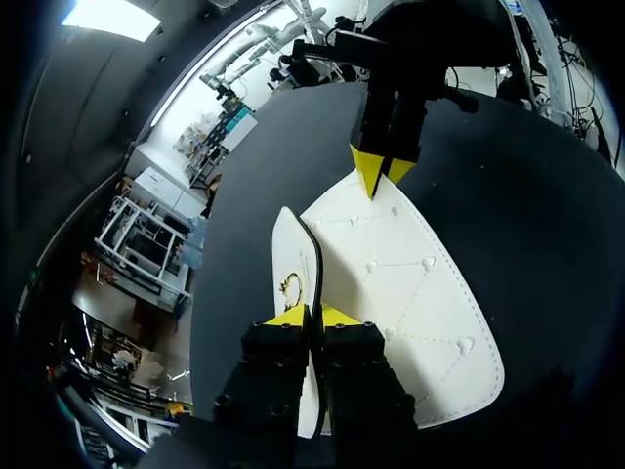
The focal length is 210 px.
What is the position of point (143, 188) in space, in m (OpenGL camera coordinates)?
(-3.575, 0.947, -3.211)

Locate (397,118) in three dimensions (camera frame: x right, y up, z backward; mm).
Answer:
(63, 84, -126)

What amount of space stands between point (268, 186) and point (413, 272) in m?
0.41

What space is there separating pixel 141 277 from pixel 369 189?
3.49 m

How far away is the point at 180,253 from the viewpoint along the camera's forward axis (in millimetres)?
2858

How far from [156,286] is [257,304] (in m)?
3.32

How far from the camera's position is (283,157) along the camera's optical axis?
496 millimetres

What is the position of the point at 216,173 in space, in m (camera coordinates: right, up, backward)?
(-2.489, 1.544, -4.811)

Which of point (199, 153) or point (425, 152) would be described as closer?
point (425, 152)

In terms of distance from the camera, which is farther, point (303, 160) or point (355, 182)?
point (303, 160)

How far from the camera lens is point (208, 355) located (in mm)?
289

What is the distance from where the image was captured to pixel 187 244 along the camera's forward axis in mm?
2929

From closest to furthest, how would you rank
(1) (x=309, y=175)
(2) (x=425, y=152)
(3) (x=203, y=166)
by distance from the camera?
(2) (x=425, y=152)
(1) (x=309, y=175)
(3) (x=203, y=166)

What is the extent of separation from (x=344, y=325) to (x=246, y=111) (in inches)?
94.78

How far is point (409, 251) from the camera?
112 mm

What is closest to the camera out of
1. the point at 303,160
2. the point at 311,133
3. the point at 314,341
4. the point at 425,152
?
the point at 314,341

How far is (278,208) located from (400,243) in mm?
276

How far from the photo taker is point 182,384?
1.90 meters

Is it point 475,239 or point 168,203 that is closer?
point 475,239

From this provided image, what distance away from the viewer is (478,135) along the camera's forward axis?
0.510 ft

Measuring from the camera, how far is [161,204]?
136.40 inches

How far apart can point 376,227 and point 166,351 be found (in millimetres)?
4420

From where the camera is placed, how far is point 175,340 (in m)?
2.64
